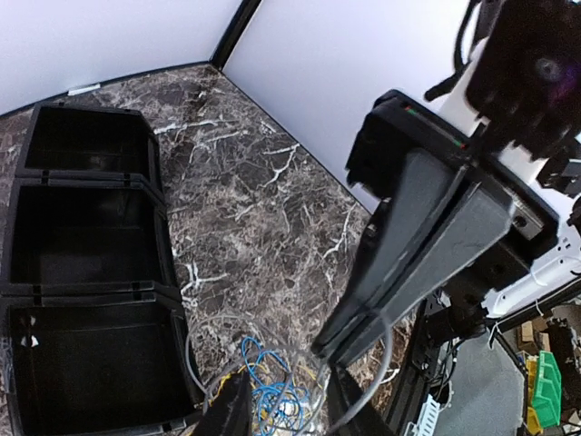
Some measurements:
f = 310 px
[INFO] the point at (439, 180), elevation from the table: 12 inches
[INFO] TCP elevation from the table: 10 inches
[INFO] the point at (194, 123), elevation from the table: 0 inches
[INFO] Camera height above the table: 13 inches
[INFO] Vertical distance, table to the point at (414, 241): 12 inches
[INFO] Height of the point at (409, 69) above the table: 10 inches
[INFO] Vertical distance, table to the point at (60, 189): 3 inches
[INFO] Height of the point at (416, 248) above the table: 12 inches
